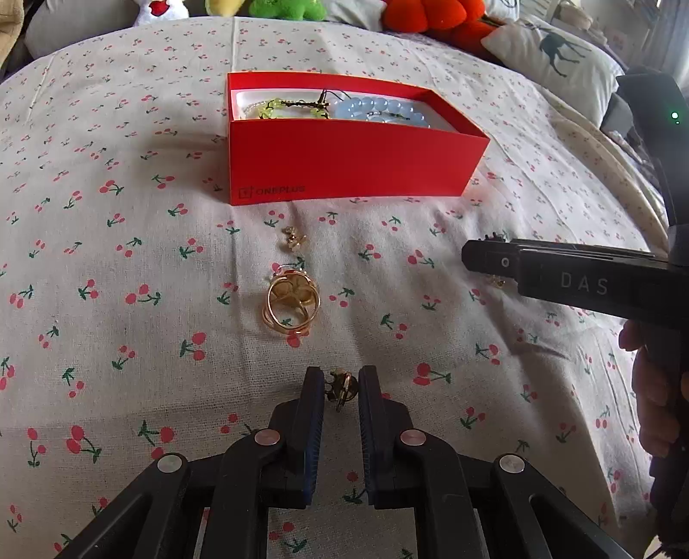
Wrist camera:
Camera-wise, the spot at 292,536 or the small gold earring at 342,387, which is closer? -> spot at 292,536
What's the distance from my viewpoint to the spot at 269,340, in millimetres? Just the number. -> 135
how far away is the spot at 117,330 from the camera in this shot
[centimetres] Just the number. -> 12
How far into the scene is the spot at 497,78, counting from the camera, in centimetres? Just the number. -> 46
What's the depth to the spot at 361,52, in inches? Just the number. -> 15
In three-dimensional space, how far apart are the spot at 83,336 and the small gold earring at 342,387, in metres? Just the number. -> 0.12
